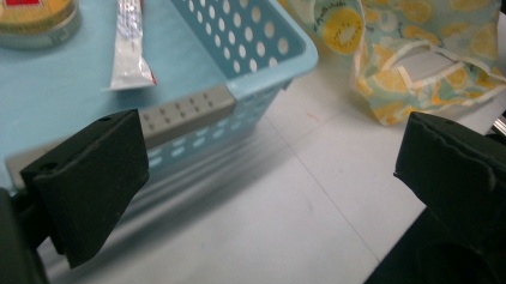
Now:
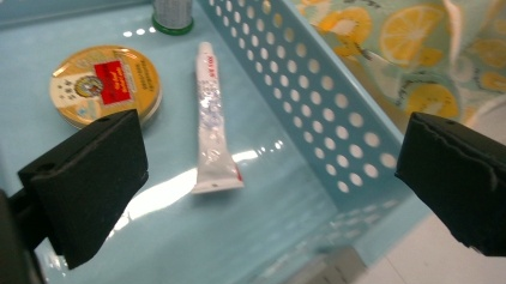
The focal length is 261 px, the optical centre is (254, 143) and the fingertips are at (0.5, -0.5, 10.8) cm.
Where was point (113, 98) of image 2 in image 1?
[19, 1]
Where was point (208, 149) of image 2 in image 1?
[124, 59]
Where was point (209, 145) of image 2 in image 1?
[125, 55]
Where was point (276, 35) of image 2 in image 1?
out of view
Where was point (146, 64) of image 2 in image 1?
out of view
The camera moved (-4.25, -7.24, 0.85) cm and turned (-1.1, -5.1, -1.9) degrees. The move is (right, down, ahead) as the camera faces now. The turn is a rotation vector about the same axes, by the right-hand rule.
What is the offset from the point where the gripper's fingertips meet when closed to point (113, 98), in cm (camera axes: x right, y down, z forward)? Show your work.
Same point in image 1: (19, 1)
Lens distortion: small
Without the rotation = (19, 1) rotated by (1.1, 5.1, 1.9) degrees = (60, -2)
Shift in y = -2 - 98 = -100 px
Pixels from centre = -2 - 143 = -145 px
Depth = (focal length * move down - pixels from centre * move ahead) / shift = (261 * (-7.24) - (-145) * 0.85) / (-100) = (-1889.64 - (-123.25)) / (-100) = -1766.39 / (-100) = 17.7 cm
Right of the camera = (x - centre x) * depth / focal length = (113 - 254) * 17.7 / 261 = -9.6 cm
Down from the camera = (y - centre y) * depth / focal length = (98 - 143) * 17.7 / 261 = -3.1 cm
From the fingertips = (right, down, depth) - fingertips = (-9.6, -3.1, 17.7) - (0.5, -0.5, 10.8) = (-10.1, -2.6, 6.9) cm
Would closing now pinch that exact spot? no
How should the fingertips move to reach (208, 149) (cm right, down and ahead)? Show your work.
Same point in image 1: (124, 59)
Lens distortion: small
Without the rotation = (124, 59) rotated by (1.1, 5.1, 1.9) degrees = (154, 53)
Shift in y = 53 - 149 = -96 px
Pixels from centre = 53 - 143 = -90 px
Depth = (focal length * move down - pixels from centre * move ahead) / shift = (261 * (-7.24) - (-90) * 0.85) / (-96) = (-1889.64 - (-76.5)) / (-96) = -1813.14 / (-96) = 18.9 cm
Right of the camera = (x - centre x) * depth / focal length = (208 - 254) * 18.9 / 261 = -3.3 cm
Down from the camera = (y - centre y) * depth / focal length = (149 - 143) * 18.9 / 261 = 0.4 cm
From the fingertips = (right, down, depth) - fingertips = (-3.3, 0.4, 18.9) - (0.5, -0.5, 10.8) = (-3.8, 0.9, 8.1) cm
Would closing now pinch that exact spot? no
